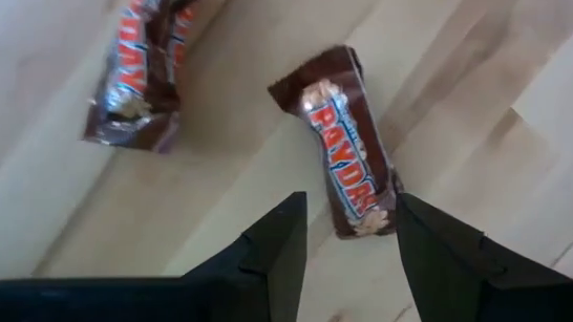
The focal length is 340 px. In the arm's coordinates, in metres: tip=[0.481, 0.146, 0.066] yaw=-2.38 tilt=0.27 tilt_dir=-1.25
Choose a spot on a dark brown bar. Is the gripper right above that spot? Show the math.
Dark brown bar: pixel (340, 134)
Spot straight below the gripper: (335, 182)
Offset right in the image ≈ 0.002 m
Offset up in the image ≈ 0.021 m
Image right, in the arm's axes = (cos(yaw), sin(yaw)) = (cos(-2.38), sin(-2.38)) = (-0.724, -0.690)
Image up, in the arm's axes = (-sin(yaw), cos(yaw)) = (0.690, -0.724)
Move = offset right × image right + offset up × image up = 0.002 × (-0.724, -0.690) + 0.021 × (0.690, -0.724) = (0.013, -0.017) m
New position = tip + move = (0.481, 0.146) + (0.013, -0.017) = (0.494, 0.129) m
Distance to move = √(0.013² + (-0.017)²) = 0.021 m
Lined up (within 0.02 m)? 0.021 ≥ 0.02, so no
